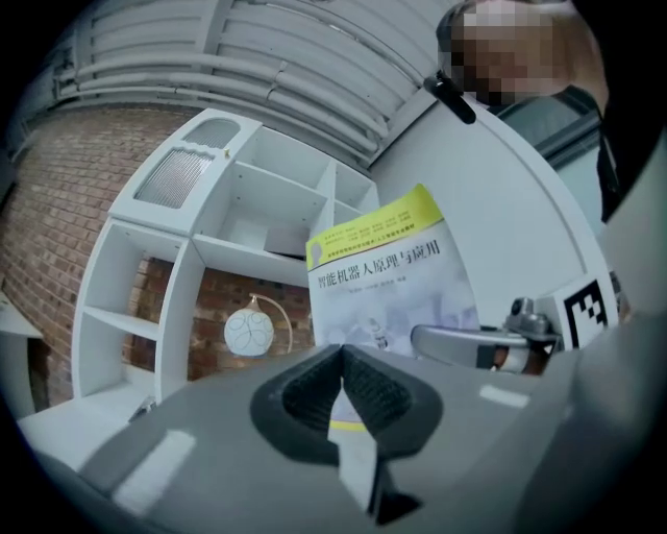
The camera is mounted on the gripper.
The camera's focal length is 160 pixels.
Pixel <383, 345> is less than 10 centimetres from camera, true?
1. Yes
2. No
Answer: 2.
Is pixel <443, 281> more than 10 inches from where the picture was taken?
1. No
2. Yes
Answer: 1.
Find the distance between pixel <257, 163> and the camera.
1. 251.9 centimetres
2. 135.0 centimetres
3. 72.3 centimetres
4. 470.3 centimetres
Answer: 3.
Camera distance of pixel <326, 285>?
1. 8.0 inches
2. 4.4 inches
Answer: 1.
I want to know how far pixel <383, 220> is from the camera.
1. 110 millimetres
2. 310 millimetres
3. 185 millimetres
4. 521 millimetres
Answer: 3.
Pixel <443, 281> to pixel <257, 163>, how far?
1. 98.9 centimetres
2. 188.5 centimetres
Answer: 1.
